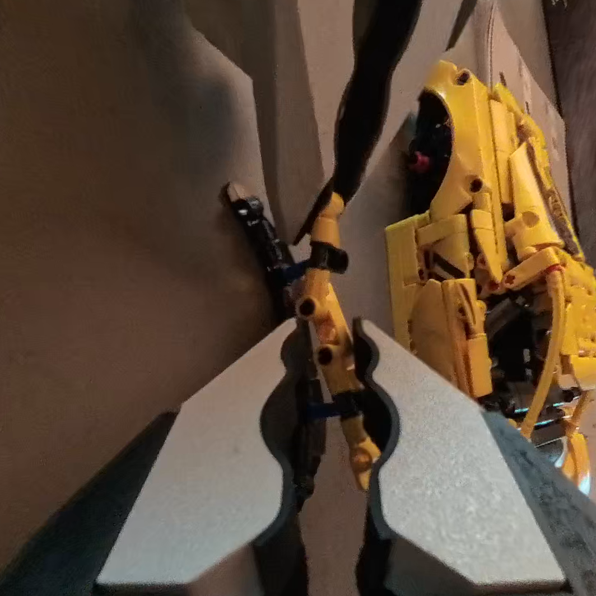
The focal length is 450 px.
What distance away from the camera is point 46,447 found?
0.345 feet

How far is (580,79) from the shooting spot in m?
0.48

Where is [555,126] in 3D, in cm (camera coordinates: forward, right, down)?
(45.4, 25.4, -16.1)

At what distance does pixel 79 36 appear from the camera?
5.47 inches

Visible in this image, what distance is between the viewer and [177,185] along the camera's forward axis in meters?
0.15

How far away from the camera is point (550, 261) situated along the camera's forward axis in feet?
0.61

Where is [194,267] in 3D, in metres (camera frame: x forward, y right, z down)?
(0.145, -0.031, -0.007)

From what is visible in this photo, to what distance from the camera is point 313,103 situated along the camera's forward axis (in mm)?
119

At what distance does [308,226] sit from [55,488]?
0.10m

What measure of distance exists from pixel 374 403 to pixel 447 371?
0.09 m

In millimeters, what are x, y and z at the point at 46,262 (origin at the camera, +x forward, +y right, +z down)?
(117, -59, -7)

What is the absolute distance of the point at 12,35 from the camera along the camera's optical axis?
12.7 centimetres

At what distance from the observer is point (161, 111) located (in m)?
0.15

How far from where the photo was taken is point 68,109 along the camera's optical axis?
0.13m
